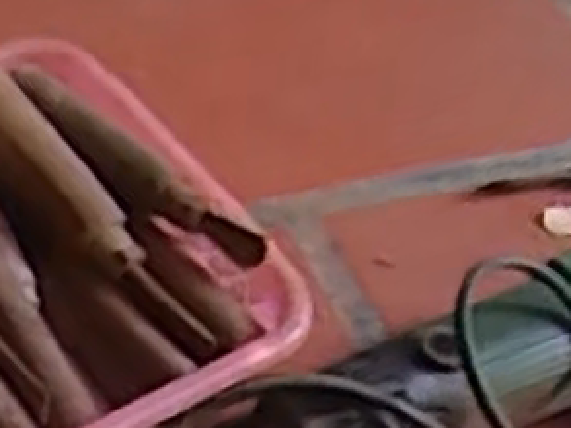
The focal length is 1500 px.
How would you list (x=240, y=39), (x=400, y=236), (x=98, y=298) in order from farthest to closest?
(x=240, y=39) → (x=400, y=236) → (x=98, y=298)

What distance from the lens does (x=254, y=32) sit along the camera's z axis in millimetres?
990

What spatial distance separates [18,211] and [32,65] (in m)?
0.089

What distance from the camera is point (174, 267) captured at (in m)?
0.727

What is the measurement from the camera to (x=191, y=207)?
71.6 cm

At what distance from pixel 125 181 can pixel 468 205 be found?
24.1 centimetres

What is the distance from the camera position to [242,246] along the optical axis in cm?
70.7

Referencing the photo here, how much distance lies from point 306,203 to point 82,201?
0.181 meters

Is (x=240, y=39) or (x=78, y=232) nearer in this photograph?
(x=78, y=232)

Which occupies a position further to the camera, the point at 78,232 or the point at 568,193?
the point at 568,193

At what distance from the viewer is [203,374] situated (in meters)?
0.649

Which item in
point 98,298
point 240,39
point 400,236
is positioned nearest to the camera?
point 98,298

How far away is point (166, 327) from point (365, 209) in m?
0.196

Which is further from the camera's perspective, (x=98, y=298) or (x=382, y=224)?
(x=382, y=224)

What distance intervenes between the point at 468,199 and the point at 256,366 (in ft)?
0.845

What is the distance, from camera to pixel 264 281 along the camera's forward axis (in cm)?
70.9

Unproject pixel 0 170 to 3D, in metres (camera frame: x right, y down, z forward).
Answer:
(-0.139, -0.022, 0.727)

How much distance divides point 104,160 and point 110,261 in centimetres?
5.2

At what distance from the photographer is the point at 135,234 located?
0.725 meters

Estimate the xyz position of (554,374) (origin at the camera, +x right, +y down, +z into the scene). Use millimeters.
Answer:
(125, 75, 721)

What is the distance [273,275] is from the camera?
708 mm

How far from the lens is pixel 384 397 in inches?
26.35

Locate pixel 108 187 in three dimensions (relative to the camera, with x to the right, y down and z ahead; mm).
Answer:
(-85, -13, 724)
